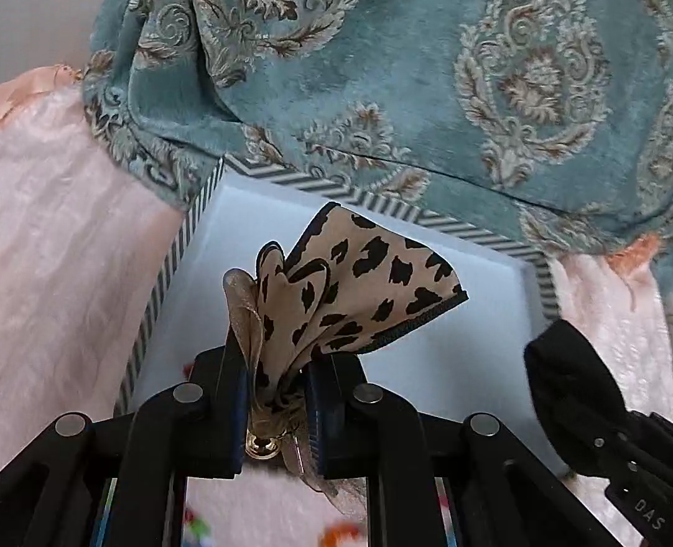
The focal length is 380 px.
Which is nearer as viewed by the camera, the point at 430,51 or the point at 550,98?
the point at 430,51

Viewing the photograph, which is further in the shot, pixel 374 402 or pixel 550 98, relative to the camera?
pixel 550 98

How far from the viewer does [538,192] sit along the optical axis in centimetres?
41.2

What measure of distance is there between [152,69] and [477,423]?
358 millimetres

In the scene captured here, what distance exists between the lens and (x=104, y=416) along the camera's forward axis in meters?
0.194

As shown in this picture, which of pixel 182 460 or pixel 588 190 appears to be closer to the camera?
pixel 182 460

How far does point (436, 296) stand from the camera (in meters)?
0.105

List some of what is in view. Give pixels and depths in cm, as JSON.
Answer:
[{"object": "leopard-print bow hair clip", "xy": [359, 290], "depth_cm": 10.2}, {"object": "teal patterned cloth", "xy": [435, 9], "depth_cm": 30.0}, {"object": "white box", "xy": [211, 247], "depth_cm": 28.6}]

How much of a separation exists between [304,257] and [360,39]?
11.90 inches

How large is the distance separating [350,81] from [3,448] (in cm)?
41.2

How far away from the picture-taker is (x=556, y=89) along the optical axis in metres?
0.345

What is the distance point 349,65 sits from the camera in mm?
333

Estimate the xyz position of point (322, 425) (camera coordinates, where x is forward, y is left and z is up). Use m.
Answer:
(0.079, 0.002, -0.033)

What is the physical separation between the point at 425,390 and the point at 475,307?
101 millimetres

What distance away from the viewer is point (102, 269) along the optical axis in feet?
0.768

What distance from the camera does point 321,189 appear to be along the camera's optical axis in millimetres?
320

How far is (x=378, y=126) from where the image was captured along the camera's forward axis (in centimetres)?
36.3

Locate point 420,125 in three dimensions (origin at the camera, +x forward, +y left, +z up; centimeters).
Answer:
(36.2, -8.9, 14.6)
